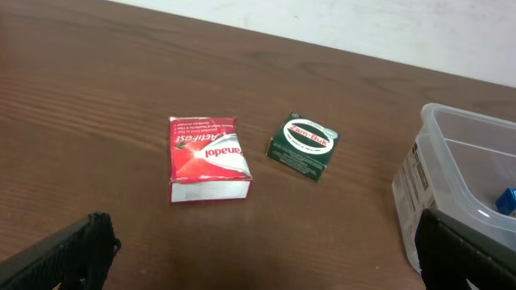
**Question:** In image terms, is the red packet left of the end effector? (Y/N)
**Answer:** Y

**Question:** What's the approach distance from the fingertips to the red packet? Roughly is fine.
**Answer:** 146 millimeters from the fingertips.

